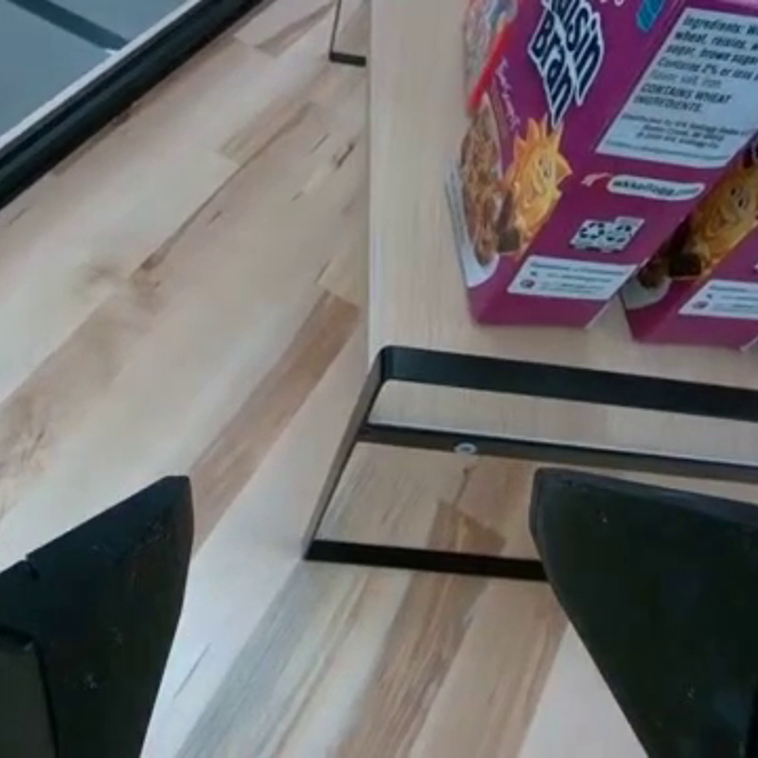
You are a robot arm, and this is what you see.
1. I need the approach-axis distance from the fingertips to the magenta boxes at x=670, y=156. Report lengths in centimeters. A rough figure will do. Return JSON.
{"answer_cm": 9}
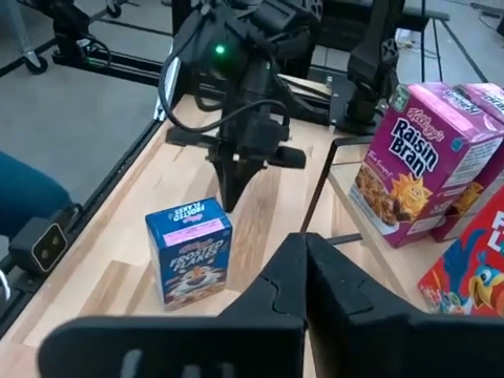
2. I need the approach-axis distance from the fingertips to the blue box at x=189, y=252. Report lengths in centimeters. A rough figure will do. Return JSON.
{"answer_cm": 19}
